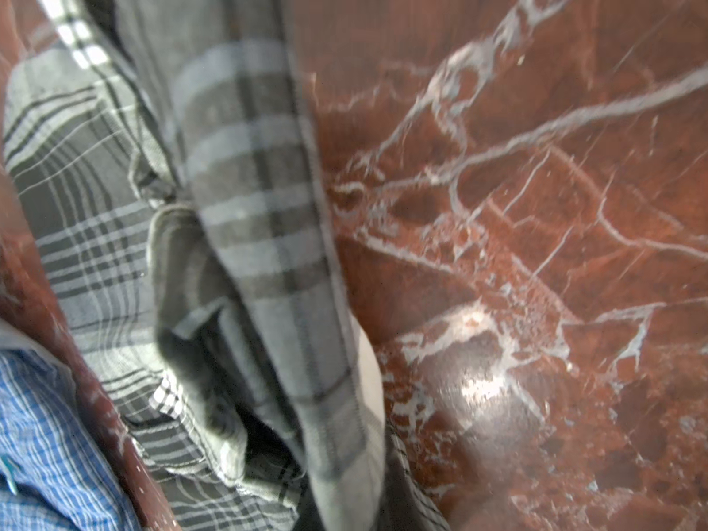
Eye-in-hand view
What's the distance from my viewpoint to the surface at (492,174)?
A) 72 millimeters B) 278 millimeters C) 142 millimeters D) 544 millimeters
C
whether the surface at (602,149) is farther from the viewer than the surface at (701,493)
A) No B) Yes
A
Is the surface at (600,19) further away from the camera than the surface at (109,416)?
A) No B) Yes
A
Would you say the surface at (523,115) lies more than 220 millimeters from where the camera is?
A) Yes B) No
B
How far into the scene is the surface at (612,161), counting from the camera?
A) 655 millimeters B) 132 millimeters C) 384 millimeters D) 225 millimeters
B
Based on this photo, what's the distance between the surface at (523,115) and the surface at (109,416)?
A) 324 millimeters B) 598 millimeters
A
